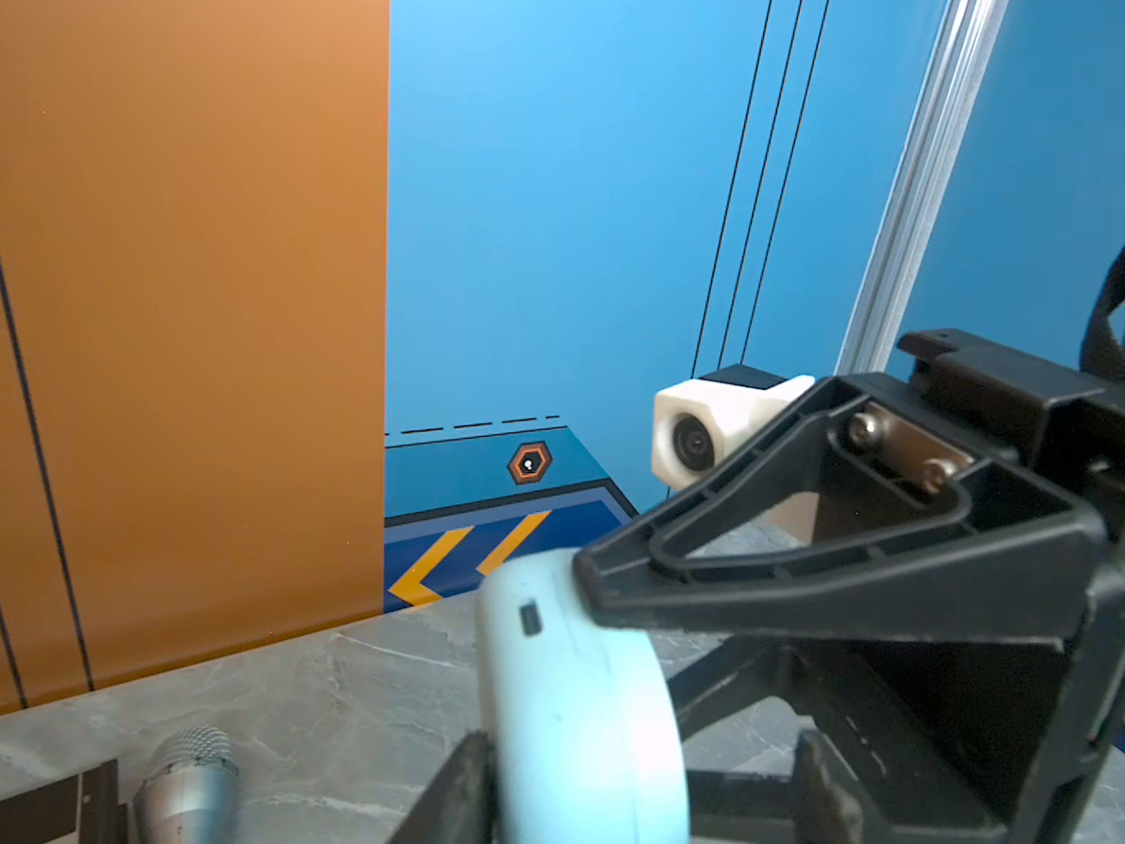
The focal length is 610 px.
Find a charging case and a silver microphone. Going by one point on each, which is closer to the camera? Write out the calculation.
Charging case: at (571, 681), depth ≈ 8.9 cm
Silver microphone: at (186, 798), depth ≈ 33.7 cm
Comparison: 8.9 < 33.7
Closer to the camera: charging case
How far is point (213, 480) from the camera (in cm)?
44.0
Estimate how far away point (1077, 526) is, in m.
0.091
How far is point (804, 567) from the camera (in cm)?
9.9
